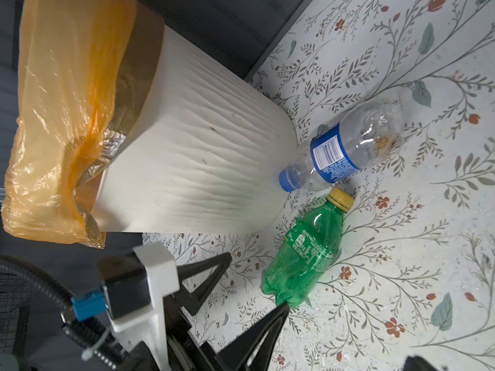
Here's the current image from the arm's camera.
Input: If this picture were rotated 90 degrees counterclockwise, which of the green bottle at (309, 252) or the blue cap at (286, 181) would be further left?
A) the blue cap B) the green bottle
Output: A
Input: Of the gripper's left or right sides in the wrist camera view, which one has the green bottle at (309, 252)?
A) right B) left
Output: A
